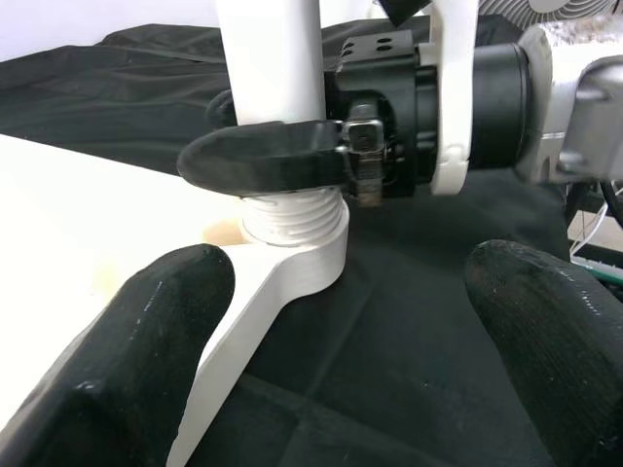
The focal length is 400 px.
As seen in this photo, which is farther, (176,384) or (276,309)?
(276,309)

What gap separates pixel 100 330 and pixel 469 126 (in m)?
0.124

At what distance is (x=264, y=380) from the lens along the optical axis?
0.613 ft

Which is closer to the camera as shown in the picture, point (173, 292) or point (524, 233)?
point (173, 292)

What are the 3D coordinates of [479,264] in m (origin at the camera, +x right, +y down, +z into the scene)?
(0.039, 0.008, 0.094)

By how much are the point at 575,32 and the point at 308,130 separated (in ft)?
0.300

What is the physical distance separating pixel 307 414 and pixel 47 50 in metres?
0.608

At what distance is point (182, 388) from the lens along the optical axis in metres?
0.074

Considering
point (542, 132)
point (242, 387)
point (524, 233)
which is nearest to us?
point (542, 132)

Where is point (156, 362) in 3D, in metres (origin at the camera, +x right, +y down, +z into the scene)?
(-0.026, 0.021, 0.064)

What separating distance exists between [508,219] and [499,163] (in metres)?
0.113

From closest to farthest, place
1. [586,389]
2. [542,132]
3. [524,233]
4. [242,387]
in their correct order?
[586,389] → [542,132] → [242,387] → [524,233]

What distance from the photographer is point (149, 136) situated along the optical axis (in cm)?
37.7

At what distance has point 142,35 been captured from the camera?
0.593 meters

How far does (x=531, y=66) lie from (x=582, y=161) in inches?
1.47

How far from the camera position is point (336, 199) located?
0.606 ft

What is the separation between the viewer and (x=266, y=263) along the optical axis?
7.11 inches

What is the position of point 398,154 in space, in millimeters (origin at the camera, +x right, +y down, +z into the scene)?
(30, -28, 141)

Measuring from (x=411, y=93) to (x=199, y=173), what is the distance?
3.18 inches

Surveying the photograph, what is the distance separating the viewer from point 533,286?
7.5 centimetres

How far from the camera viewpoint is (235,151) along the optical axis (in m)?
0.137

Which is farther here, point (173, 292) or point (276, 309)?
point (276, 309)

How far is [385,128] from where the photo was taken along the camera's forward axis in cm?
13.8
